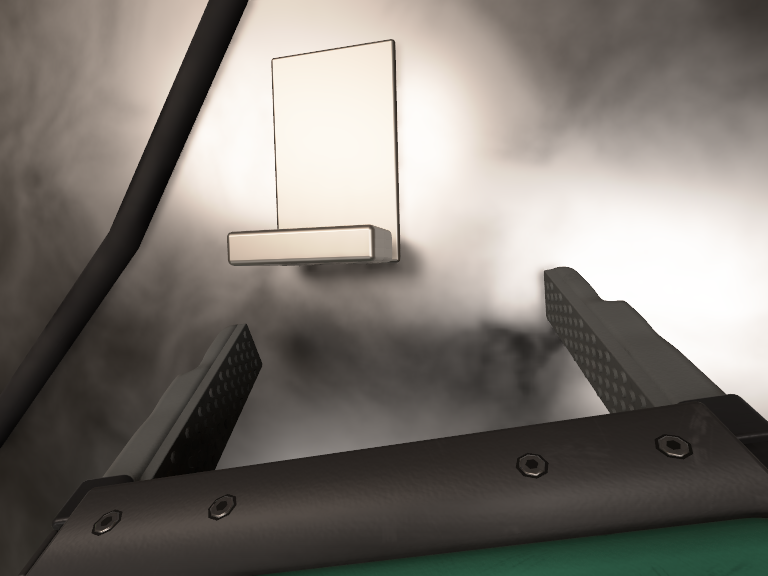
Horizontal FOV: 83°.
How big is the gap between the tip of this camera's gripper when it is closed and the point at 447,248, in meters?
0.035

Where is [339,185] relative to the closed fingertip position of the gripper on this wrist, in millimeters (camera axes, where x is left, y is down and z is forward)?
(22, -54, 14)

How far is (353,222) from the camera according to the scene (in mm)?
178

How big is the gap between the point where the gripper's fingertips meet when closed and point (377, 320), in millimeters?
18

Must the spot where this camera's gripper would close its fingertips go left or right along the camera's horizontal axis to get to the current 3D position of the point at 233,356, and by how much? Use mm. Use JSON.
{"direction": "left", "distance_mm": 56}

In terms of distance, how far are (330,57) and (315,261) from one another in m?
0.091

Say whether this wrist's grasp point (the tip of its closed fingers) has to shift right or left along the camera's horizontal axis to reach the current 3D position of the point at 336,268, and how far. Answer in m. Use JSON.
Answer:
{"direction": "left", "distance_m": 0.024}

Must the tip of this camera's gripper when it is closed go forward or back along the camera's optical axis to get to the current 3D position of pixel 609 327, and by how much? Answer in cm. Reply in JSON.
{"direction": "back", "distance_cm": 4.9}

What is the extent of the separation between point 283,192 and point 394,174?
49mm

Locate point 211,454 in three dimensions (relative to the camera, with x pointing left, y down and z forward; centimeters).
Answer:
(5.0, 4.8, 12.6)

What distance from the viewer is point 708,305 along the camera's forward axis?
15.0cm

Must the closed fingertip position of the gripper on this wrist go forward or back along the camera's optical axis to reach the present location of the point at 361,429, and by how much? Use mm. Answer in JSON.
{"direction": "forward", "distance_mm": 20}

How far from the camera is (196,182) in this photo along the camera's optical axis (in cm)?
19.9

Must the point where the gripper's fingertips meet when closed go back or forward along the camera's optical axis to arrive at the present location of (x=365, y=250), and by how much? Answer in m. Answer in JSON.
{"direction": "back", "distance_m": 0.026}

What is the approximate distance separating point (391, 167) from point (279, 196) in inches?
1.97

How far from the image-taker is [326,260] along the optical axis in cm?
14.3

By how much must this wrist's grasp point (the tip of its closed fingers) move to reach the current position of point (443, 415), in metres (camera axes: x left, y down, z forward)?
(-0.020, 0.039, 0.011)

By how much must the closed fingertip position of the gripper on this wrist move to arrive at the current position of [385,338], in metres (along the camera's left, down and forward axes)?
(0.004, 0.009, 0.016)

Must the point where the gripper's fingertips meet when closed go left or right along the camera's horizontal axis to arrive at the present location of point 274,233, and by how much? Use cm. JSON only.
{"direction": "left", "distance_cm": 4.1}

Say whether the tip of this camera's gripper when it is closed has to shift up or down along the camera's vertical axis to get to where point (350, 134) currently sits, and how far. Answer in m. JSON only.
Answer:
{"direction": "up", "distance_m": 0.074}
